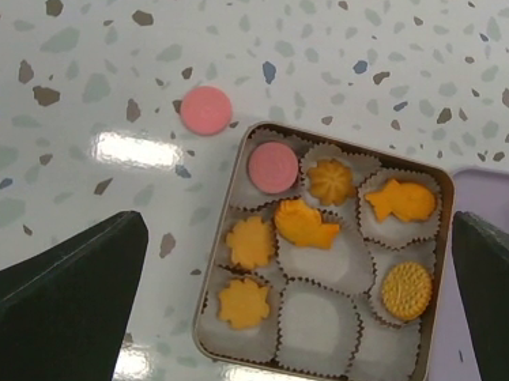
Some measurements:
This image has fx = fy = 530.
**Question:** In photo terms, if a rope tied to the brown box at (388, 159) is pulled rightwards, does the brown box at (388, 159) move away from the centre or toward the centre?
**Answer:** away from the centre

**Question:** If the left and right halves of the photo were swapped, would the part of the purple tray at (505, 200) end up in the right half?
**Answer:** no

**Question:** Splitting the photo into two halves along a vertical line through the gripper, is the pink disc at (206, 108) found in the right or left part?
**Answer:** left

